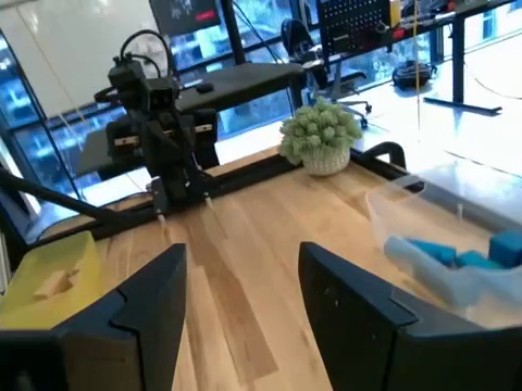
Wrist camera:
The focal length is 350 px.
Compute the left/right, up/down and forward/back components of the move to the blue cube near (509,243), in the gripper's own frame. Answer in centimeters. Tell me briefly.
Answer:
You'd move 31.3 centimeters right, 12.7 centimeters down and 24.5 centimeters forward.
